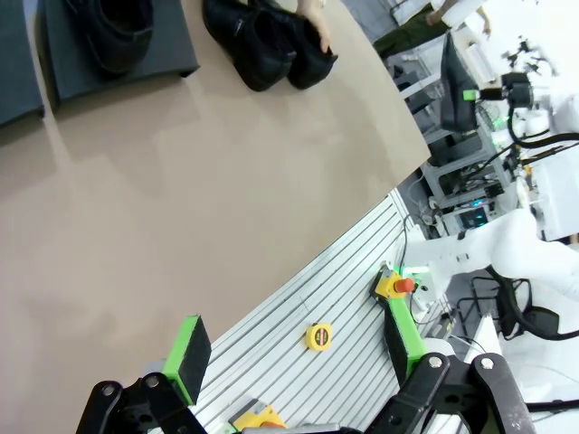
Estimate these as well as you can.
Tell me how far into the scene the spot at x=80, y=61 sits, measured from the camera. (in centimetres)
approx. 31.8 cm

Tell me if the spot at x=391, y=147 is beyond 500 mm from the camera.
yes

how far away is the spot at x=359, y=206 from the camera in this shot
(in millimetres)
approx. 680 mm

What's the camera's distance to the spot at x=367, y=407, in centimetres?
approx. 75.7 cm

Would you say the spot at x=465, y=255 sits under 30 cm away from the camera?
no

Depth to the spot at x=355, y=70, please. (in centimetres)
approx. 81.0 cm

